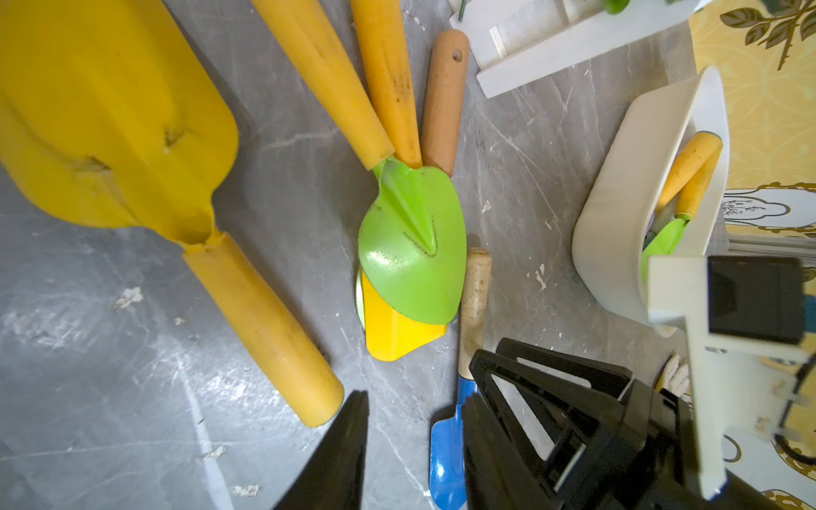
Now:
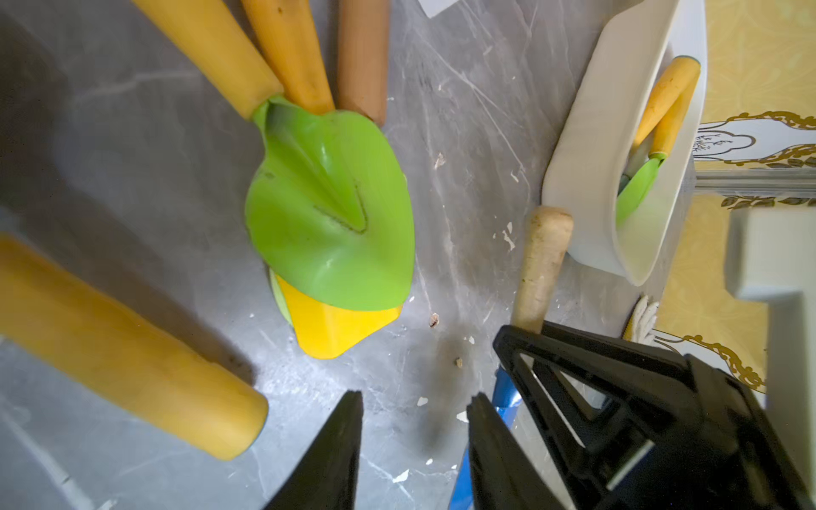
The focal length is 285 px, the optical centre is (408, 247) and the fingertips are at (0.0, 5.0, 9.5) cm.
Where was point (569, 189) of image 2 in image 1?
[597, 239]
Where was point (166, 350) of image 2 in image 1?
[294, 327]
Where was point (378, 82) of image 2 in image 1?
[452, 146]
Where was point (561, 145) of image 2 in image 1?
[590, 200]
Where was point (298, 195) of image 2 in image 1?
[394, 224]
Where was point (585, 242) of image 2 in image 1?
[612, 290]
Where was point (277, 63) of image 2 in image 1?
[392, 133]
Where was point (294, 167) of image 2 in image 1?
[392, 204]
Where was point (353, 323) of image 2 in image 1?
[410, 333]
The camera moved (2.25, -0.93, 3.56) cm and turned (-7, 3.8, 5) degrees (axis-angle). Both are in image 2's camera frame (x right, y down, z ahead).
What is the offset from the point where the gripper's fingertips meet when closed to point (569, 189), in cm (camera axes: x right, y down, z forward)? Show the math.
Match in image 1: (597, 239)
Lens distortion: small
Corrected for the turn = (597, 239) rotated by (7, -3.8, -5) degrees = (570, 190)
Shift in x = 570 - 569 = 1 px, too small to triangulate
Depth by eye ~ 23.2 cm
Right of the camera ~ 13.1 cm
Down from the camera ~ -4.4 cm
Offset = (right, down, depth) - fingertips = (13.1, -4.4, 23.2) - (0.0, 5.0, 9.5) = (13.1, -9.4, 13.7) cm
Between the fingers? no
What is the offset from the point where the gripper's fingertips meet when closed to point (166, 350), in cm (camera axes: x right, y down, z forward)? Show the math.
Match in image 1: (294, 327)
Lens distortion: small
Corrected for the turn = (294, 327) rotated by (7, -3.8, -5) degrees = (281, 303)
Shift in x = 281 - 166 = 115 px
Pixels from centre = 281 - 408 = -127 px
Depth = (focal length * move right - pixels from centre * move ahead) / shift = (285 * 2.25 - (-127) * 3.56) / 115 = (641.25 - (-452.12)) / 115 = 1093.37 / 115 = 9.5 cm
Right of the camera ~ -8.1 cm
Down from the camera ~ 3.2 cm
Offset = (right, down, depth) - fingertips = (-8.1, 3.2, 9.5) - (0.0, 5.0, 9.5) = (-8.1, -1.8, 0.0) cm
Between the fingers? no
